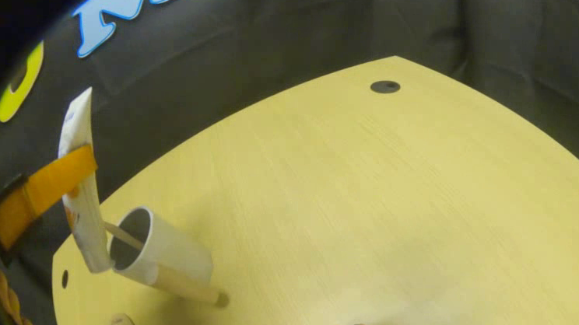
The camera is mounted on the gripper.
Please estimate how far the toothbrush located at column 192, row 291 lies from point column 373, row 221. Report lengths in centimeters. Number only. 18.4
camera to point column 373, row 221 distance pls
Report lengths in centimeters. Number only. 22.9
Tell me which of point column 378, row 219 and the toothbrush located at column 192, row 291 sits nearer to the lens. toothbrush located at column 192, row 291
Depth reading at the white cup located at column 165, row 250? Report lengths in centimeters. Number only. 18.7
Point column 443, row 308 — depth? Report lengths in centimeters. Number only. 14.2
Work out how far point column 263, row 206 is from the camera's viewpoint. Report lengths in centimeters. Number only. 29.0
